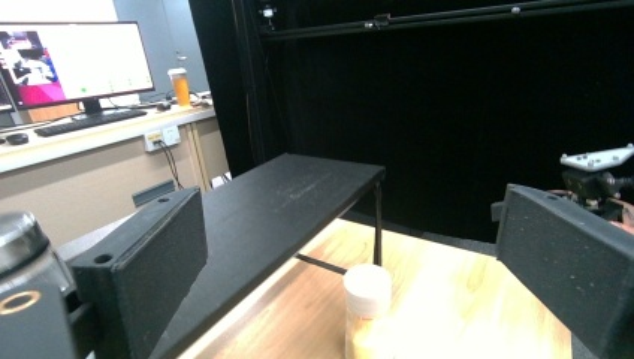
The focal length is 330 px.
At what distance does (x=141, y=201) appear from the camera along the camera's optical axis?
1730 mm

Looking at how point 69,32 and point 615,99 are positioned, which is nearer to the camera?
point 615,99

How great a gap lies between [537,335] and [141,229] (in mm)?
599

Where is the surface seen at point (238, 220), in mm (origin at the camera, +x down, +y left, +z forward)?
(49, 96, 396)

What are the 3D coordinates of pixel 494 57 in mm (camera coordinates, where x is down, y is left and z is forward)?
(-421, -608, 1107)

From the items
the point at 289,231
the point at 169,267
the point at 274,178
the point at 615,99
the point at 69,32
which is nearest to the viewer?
the point at 169,267

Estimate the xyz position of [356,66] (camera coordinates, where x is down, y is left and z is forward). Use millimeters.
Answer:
(-504, -175, 1438)

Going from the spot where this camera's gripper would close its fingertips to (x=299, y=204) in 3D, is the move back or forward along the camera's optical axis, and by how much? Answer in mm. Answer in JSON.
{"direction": "forward", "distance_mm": 312}

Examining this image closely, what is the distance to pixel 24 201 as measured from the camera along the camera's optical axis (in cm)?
132.1

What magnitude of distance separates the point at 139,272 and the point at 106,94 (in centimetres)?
220.3

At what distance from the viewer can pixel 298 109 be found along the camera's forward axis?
1.728m

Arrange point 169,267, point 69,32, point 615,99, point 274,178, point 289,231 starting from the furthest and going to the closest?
1. point 69,32
2. point 615,99
3. point 274,178
4. point 289,231
5. point 169,267

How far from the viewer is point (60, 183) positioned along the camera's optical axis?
55.52 inches

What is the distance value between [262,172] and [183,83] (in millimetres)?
1611

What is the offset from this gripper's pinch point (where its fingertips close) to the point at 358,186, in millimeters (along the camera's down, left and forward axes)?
(1, -49, 349)

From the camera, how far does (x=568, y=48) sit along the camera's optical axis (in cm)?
97.9

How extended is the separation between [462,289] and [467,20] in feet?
2.797

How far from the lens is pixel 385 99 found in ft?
4.624

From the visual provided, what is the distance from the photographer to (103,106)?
6.462 ft

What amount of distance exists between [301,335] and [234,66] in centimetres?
143.9

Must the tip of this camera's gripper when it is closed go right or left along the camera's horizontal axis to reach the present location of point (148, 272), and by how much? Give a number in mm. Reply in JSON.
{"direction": "left", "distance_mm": 46}

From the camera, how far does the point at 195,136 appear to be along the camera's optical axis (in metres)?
1.911

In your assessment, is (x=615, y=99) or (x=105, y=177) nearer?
(x=615, y=99)

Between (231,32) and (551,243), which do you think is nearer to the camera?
(551,243)

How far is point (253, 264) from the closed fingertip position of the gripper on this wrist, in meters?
0.222

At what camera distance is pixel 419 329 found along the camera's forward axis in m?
0.541

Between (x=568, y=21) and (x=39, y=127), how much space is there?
2.158 meters
